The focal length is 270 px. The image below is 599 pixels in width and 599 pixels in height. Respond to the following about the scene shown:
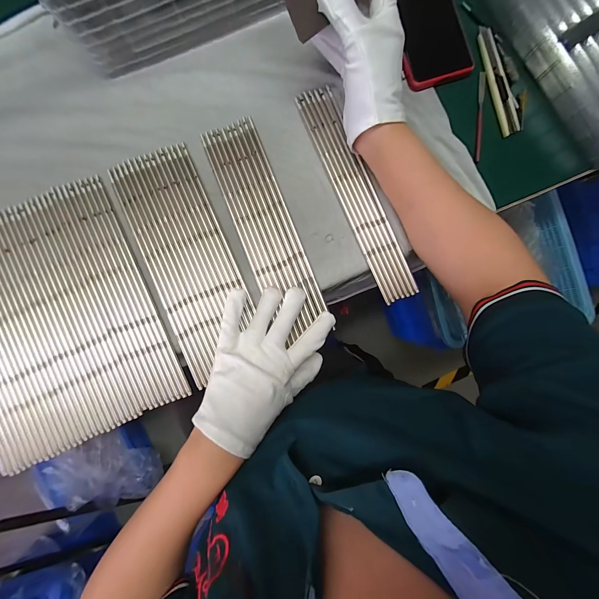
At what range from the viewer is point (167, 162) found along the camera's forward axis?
0.975ft

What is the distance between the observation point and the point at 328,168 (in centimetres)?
30.5

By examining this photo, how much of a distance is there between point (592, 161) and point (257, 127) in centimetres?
38.7

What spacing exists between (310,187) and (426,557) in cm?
31.4

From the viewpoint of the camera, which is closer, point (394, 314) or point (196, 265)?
point (196, 265)

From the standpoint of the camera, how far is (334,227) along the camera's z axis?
30.7 cm

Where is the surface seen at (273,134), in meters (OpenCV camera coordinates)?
(-0.030, -0.186, 0.305)

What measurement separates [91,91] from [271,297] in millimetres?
304

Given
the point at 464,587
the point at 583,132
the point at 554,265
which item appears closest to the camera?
the point at 464,587

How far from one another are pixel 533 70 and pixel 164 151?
1.394ft

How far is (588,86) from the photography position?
0.291m

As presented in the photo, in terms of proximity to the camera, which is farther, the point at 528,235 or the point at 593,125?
the point at 528,235

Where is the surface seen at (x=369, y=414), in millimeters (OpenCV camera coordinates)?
(57, 94, 220)

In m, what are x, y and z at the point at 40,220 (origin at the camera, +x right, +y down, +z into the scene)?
(-0.276, -0.084, 0.289)

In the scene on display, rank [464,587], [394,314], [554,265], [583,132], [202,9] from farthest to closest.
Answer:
[394,314] → [554,265] → [583,132] → [202,9] → [464,587]

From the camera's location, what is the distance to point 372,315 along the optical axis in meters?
1.060

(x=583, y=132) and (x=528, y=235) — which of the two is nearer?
(x=583, y=132)

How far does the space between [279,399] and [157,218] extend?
233 millimetres

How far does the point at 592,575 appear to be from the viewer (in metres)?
0.118

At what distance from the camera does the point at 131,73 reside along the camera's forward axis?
297mm

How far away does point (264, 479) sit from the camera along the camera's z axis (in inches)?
8.91

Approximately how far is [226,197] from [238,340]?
6.20 inches

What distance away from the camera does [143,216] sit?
0.295 m
